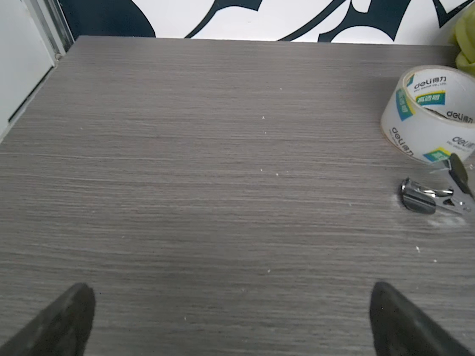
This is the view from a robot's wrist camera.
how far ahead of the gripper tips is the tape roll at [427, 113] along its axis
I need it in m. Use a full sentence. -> Moving straight along its axis, the tool tip reaches the level of the tape roll at [427, 113] after 0.169 m.
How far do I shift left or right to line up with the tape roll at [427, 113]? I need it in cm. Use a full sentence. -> With respect to the gripper tips, the lateral displacement of the tape roll at [427, 113] is 17.9 cm to the right.
